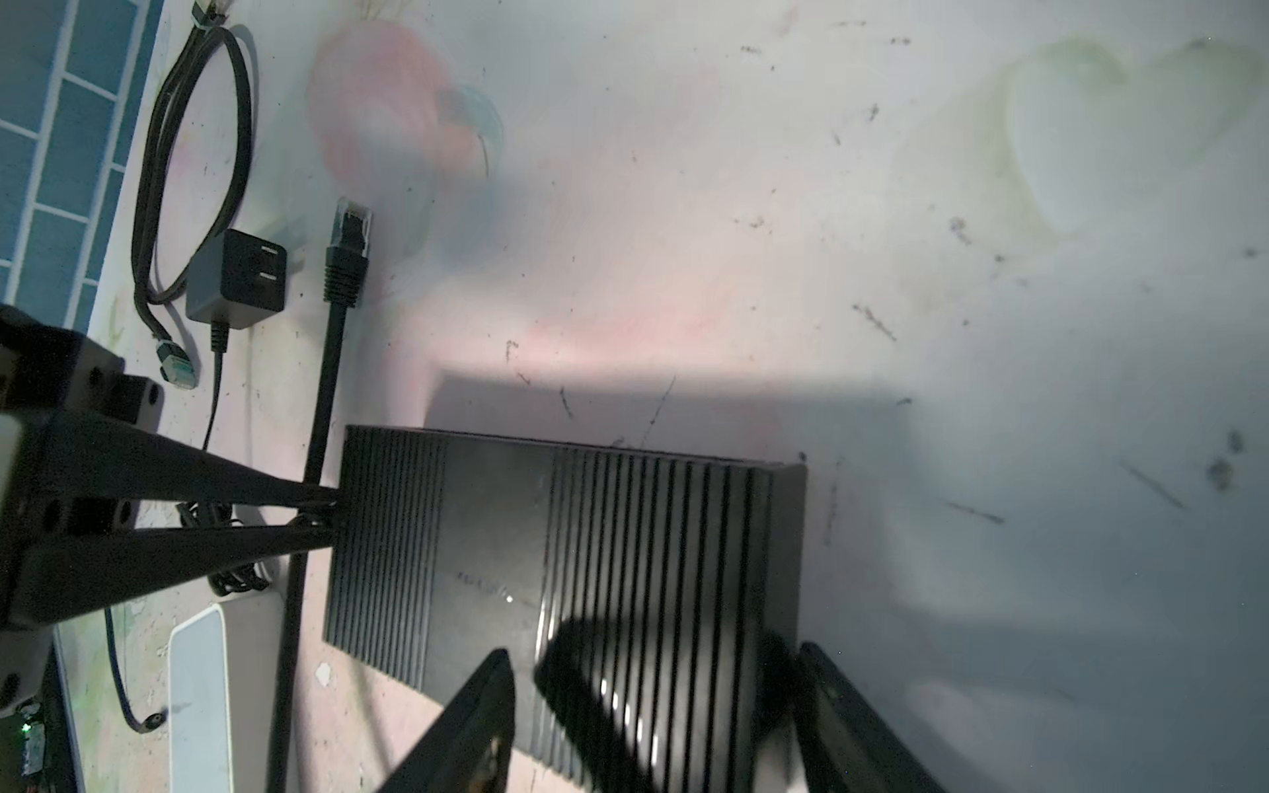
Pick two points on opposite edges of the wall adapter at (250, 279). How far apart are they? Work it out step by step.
Physical size ~ 5.1 cm
Edges: (187, 276), (285, 282)
Apparent size = sqrt((285 - 187)**2 + (282 - 276)**2) = 98 px
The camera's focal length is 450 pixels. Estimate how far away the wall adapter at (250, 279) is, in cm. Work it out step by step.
Distance = focal length * physical size / apparent size = 450 * 5.1 / 98 = 23.4 cm
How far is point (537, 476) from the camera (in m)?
0.10
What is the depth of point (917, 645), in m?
0.09
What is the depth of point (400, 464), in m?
0.13
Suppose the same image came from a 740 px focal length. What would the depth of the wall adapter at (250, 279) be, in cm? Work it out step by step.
Distance = focal length * physical size / apparent size = 740 * 5.1 / 98 = 38.5 cm
